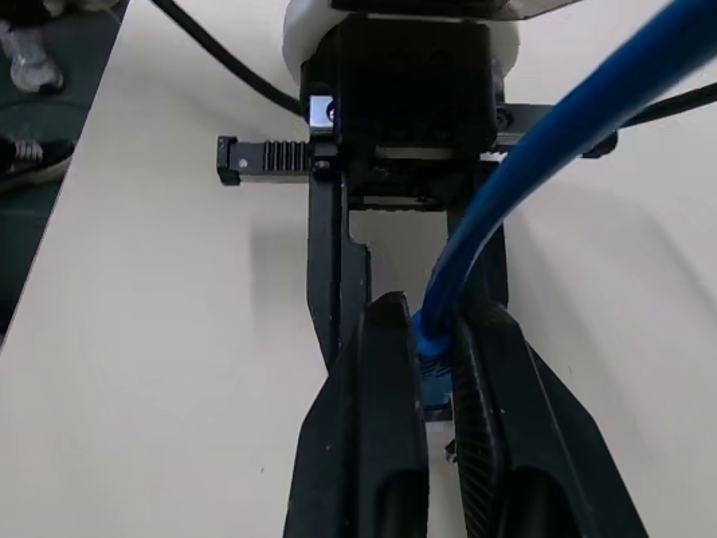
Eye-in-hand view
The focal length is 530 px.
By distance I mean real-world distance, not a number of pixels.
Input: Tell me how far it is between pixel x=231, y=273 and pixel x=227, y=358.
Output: 29 millimetres
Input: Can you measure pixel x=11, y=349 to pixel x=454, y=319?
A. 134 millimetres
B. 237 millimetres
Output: A
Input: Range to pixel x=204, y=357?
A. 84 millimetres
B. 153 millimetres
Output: B
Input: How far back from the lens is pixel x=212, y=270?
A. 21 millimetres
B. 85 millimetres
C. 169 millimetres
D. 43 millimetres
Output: C
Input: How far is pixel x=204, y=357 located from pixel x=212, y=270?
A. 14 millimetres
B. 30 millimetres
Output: B
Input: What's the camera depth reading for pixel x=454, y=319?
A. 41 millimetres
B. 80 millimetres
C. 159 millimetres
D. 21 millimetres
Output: B
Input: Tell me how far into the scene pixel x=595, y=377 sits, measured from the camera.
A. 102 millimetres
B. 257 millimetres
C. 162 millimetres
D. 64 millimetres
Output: C
